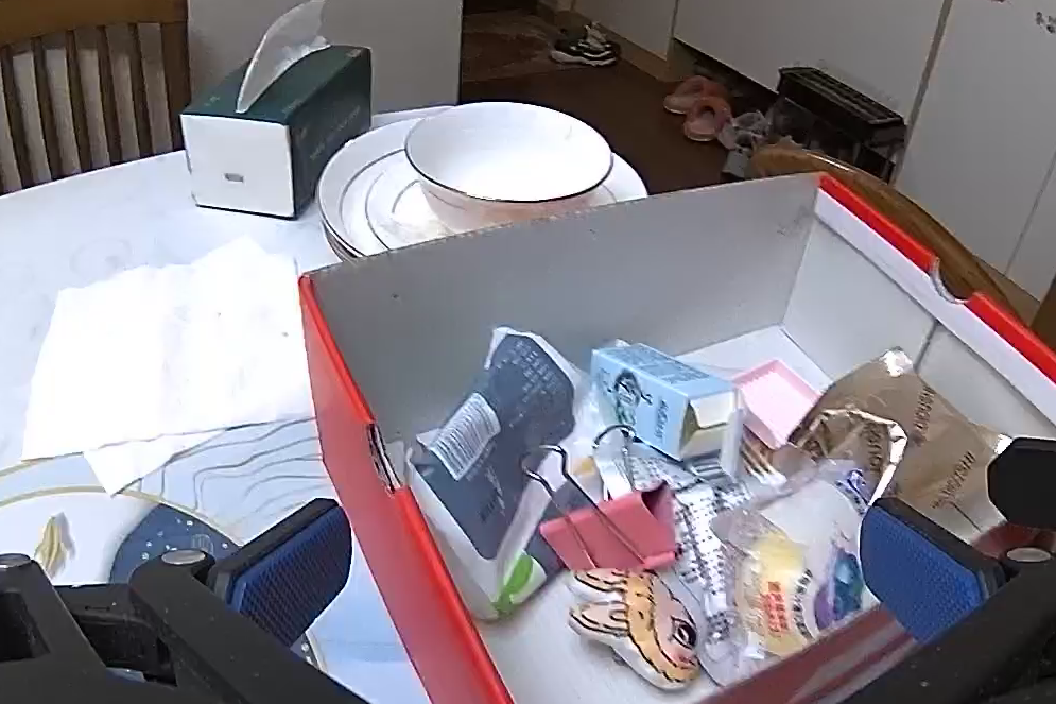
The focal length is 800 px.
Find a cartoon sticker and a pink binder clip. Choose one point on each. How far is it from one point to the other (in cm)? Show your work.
Cartoon sticker: pixel (643, 629), depth: about 27.7 cm
Pink binder clip: pixel (617, 528), depth: about 30.0 cm
Difference across the image: about 3.4 cm
Depth difference = 30.0 - 27.7 = 2.3 cm
Total distance = sqrt(difference across the image^2 + depth difference^2) = sqrt(3.4^2 + 2.3^2) = 4.1 cm
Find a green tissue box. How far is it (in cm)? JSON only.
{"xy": [277, 130], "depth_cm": 46.4}
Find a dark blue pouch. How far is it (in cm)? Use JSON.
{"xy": [500, 427], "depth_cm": 30.1}
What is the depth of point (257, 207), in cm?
50.1
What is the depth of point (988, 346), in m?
0.339
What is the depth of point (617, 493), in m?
0.319
